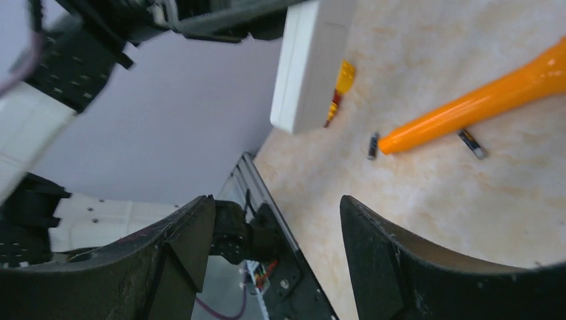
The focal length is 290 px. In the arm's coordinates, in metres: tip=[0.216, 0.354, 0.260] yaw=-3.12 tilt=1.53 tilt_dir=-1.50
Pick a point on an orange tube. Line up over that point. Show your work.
Orange tube: at (535, 81)
Spot straight below the gripper: (475, 278)
Error right in the image ~ 0.124 m
Error up in the image ~ 0.140 m
Image right, in the arm's axes = (cos(yaw), sin(yaw)) = (cos(-3.12), sin(-3.12)) = (-1.000, -0.022)
Image up, in the arm's axes = (-sin(yaw), cos(yaw)) = (0.022, -1.000)
Move = error right * image right + error up * image up = 0.124 * (-1.000, -0.022) + 0.140 * (0.022, -1.000) = (-0.121, -0.143) m
New position = tip + move = (0.216, 0.354) + (-0.121, -0.143) = (0.095, 0.211) m
Length of the move = sqrt((-0.121)**2 + (-0.143)**2) = 0.187 m
Lined up to begin with (within 0.02 m)? 0.187 >= 0.02, so no
